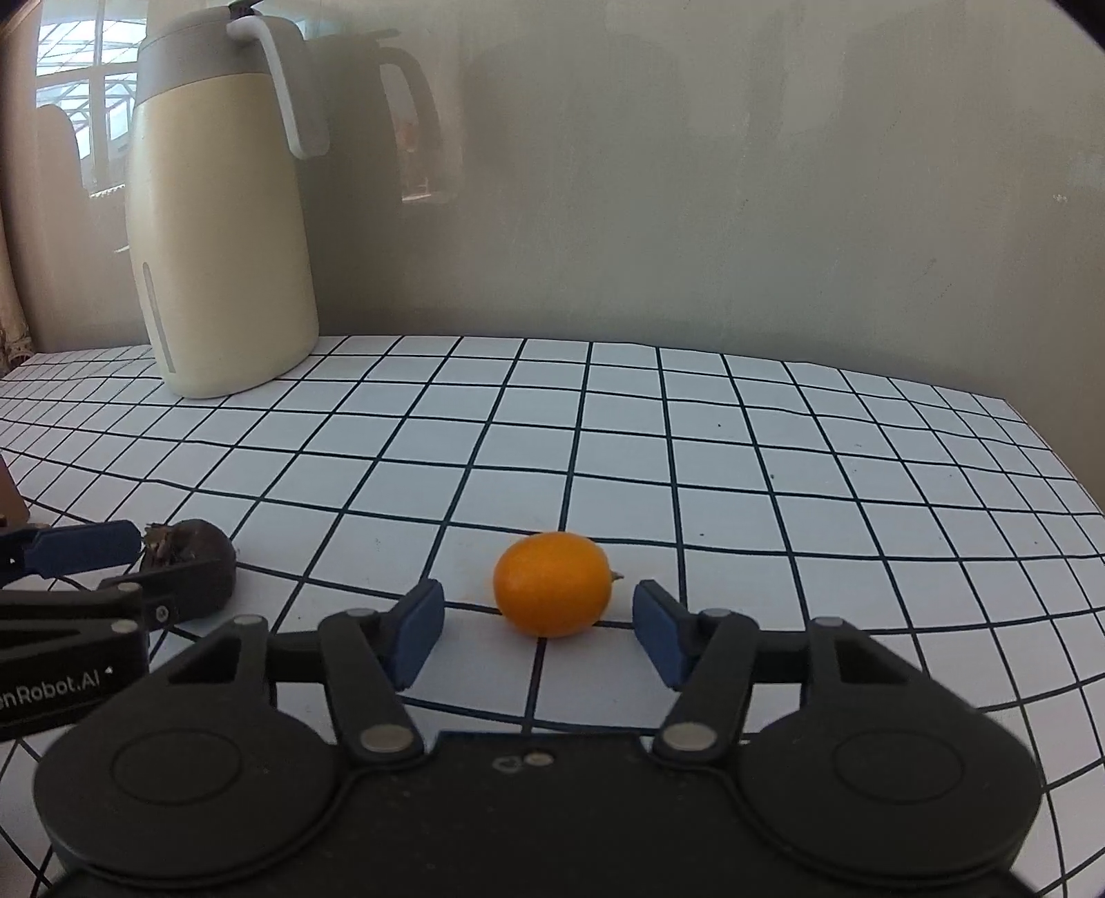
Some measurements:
> In a pixel editor, which arrow, right or left, would you hold to drag a marker placed on the cream thermos jug over to the wrinkled orange fruit seen at (x=550, y=578)? Format: JSON
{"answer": "right"}
> Tapping the cream thermos jug on its right side as the camera sees it: will that move the cream thermos jug away from the wrinkled orange fruit seen at (x=550, y=578)? Format: JSON
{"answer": "yes"}
